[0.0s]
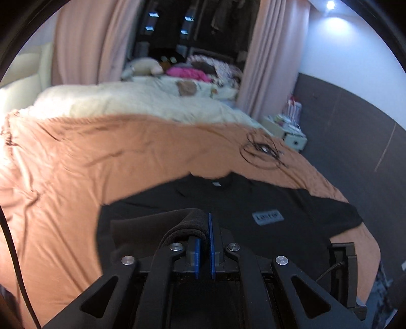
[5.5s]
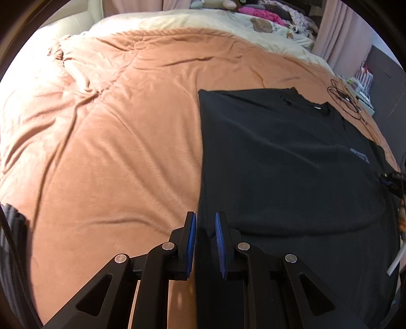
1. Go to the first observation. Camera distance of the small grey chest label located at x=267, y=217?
39.3 centimetres
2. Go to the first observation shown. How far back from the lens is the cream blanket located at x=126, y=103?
62.5 centimetres
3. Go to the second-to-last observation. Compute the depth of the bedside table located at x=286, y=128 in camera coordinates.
133.6 centimetres
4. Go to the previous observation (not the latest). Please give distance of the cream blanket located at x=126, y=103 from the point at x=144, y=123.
15.6 centimetres
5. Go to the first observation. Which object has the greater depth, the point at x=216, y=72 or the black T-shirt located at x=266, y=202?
The point at x=216, y=72
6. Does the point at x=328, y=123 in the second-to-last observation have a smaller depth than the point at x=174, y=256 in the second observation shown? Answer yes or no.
No
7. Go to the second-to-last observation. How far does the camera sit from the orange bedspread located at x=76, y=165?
39.5 centimetres
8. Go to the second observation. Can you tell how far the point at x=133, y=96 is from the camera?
26.6 centimetres
